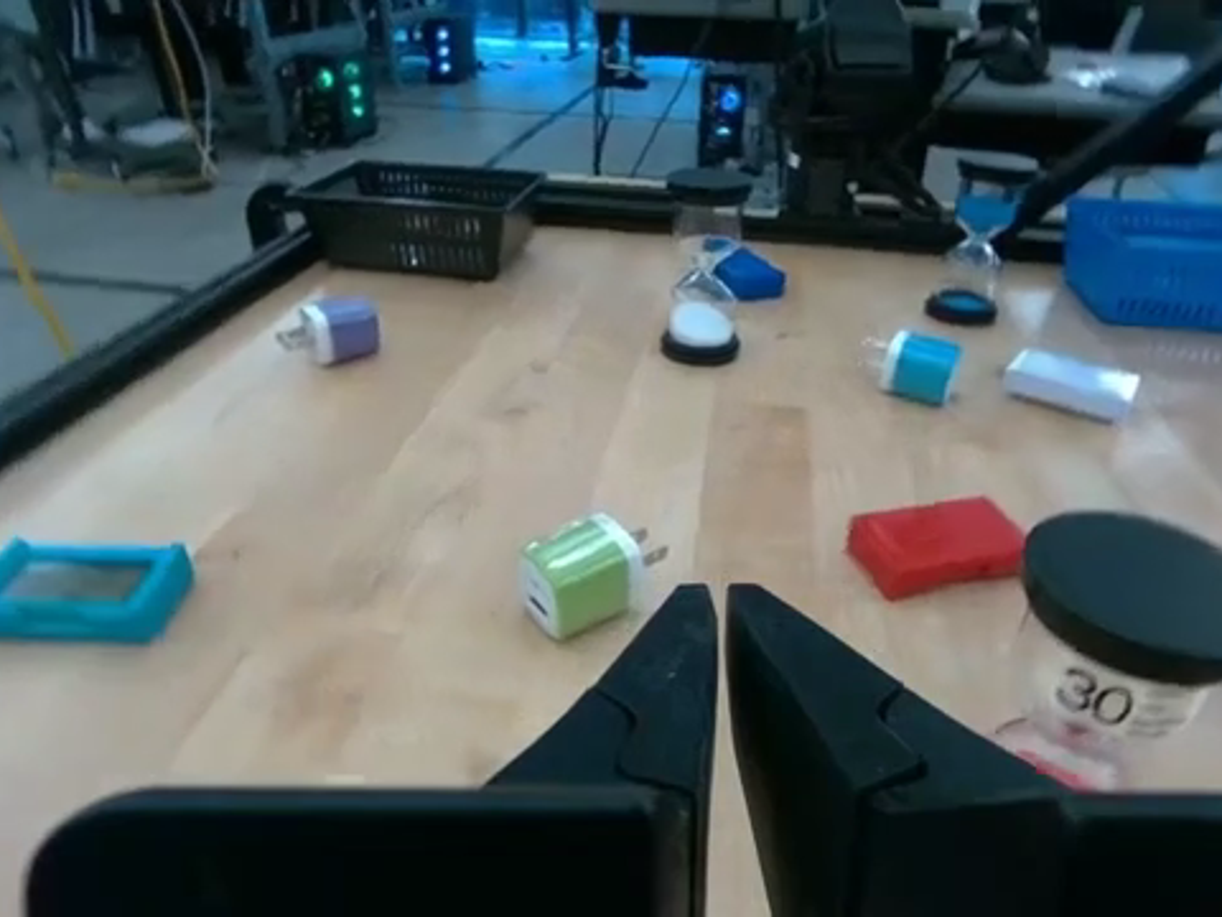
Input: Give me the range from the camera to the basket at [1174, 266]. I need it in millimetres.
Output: 506
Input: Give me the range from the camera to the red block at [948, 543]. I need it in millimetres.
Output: 307
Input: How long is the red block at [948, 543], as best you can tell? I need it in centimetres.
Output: 6
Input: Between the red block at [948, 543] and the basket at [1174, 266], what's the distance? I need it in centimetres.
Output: 33
